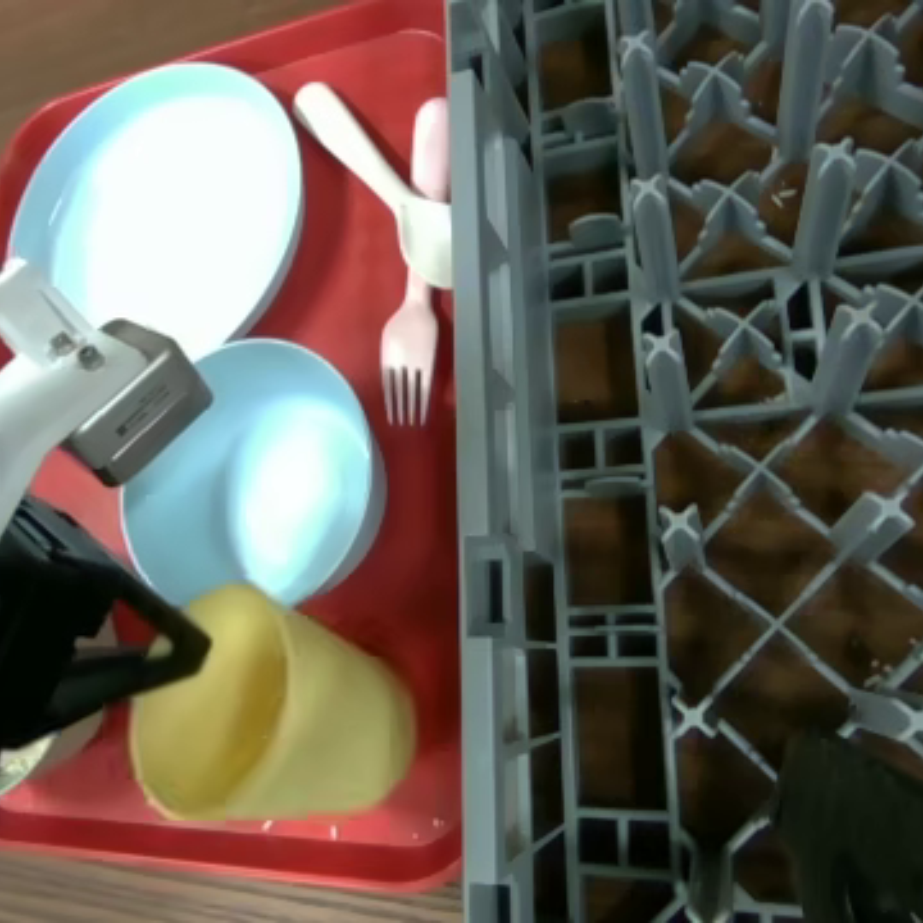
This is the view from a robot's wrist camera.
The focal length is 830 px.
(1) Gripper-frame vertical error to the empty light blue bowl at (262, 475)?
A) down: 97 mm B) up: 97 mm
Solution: A
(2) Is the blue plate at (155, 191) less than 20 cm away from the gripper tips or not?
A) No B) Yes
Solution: A
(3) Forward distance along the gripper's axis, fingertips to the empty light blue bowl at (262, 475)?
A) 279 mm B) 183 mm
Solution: A
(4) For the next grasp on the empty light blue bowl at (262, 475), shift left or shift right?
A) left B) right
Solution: A
